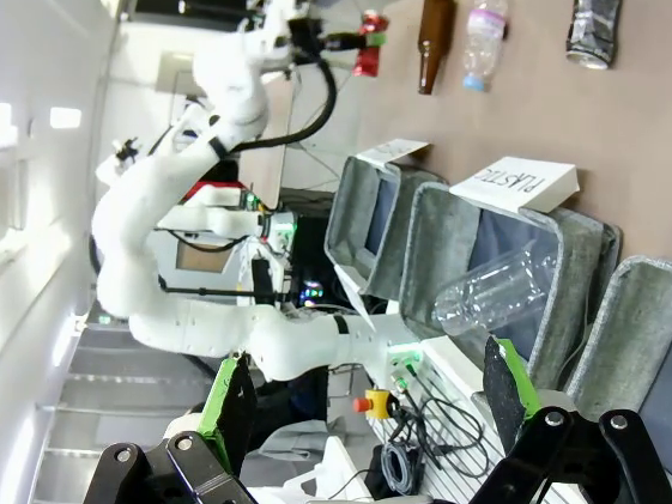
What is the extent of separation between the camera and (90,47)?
12.164 ft

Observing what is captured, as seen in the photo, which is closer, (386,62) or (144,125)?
(386,62)

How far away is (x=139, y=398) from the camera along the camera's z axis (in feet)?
11.999

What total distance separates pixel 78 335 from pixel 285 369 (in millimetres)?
4392

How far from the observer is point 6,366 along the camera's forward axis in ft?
7.520

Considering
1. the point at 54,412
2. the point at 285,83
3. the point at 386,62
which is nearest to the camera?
the point at 386,62

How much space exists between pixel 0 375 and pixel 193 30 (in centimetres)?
430.6

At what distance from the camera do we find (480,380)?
0.493 meters

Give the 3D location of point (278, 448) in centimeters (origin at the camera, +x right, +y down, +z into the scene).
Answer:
(-31.8, 106.5, 220.5)

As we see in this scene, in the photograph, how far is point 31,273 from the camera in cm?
281.5

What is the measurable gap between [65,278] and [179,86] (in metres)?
2.625

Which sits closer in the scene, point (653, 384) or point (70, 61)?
point (653, 384)

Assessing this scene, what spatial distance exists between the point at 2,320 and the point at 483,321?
2924 mm

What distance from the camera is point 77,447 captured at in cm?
283.5

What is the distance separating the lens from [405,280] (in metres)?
0.649

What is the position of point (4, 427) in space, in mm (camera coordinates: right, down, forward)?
(-2184, 1139, 2102)

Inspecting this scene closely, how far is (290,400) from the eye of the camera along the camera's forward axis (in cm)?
227.4

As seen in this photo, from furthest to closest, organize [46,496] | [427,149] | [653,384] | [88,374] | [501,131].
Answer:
[88,374] > [46,496] > [427,149] > [501,131] > [653,384]

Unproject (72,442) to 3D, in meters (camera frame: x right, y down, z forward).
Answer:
(-2.148, 1.529, 2.860)

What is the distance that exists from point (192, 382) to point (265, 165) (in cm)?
287.5

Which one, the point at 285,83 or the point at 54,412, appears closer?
the point at 285,83

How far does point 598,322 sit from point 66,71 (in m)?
4.236

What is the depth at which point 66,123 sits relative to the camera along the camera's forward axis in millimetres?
3435
